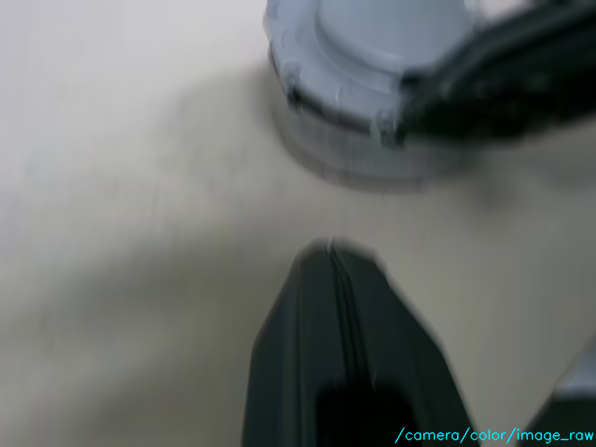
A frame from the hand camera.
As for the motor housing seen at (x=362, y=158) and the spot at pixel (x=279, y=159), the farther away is the spot at pixel (x=279, y=159).
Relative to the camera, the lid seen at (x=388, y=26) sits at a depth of 5.0 inches.
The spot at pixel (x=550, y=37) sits 3.6 inches from the camera.
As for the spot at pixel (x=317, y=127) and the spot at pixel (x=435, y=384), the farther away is the spot at pixel (x=317, y=127).
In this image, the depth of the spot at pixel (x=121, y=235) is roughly 5.2 inches.
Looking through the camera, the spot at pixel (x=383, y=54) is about 4.7 inches away.
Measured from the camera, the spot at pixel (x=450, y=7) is 5.2 inches away.
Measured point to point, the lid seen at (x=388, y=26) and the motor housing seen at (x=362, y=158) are 1.6 inches apart.
